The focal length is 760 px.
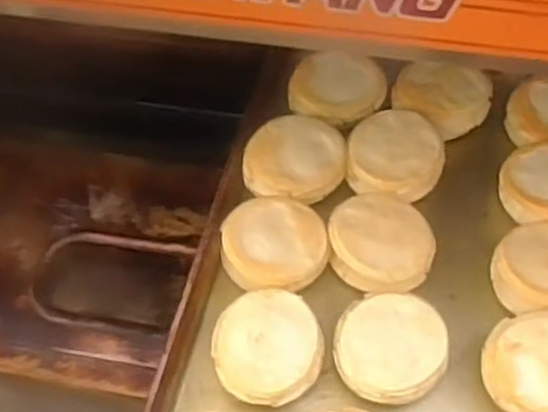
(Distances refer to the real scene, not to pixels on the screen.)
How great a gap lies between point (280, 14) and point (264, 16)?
0.49 inches

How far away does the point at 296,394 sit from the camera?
683mm

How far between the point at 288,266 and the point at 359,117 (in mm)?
211

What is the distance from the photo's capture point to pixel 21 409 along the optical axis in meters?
1.573

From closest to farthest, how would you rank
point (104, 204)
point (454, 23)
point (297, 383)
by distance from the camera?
point (454, 23)
point (297, 383)
point (104, 204)

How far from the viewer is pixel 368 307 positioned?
0.711 meters

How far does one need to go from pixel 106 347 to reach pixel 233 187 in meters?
0.206

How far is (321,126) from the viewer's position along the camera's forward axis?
0.811m

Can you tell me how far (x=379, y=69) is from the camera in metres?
0.860

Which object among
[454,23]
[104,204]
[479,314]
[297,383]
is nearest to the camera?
[454,23]

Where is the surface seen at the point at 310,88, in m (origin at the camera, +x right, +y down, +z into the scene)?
(0.041, -0.134, 0.864)

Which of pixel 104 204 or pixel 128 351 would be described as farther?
pixel 104 204

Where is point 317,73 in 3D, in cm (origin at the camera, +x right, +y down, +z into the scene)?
(4.9, -15.0, 86.6)

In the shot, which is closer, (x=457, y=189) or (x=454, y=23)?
(x=454, y=23)

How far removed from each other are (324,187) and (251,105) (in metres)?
0.139

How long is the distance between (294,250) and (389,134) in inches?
6.56

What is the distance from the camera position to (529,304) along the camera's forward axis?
720mm

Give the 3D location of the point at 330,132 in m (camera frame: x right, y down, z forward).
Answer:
(0.060, -0.079, 0.812)

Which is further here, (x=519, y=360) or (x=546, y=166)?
(x=546, y=166)

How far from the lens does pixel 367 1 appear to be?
1.730 feet

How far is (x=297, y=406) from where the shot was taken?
71.5 cm

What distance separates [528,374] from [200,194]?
0.377 meters

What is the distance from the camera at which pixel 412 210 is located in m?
0.769
